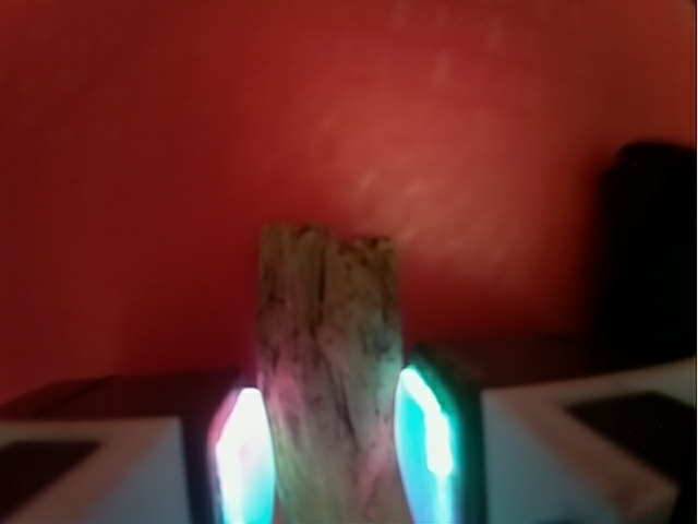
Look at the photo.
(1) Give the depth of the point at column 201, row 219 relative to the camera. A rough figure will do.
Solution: 3in or so.
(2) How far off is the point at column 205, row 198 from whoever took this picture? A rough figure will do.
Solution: It's 3in away.
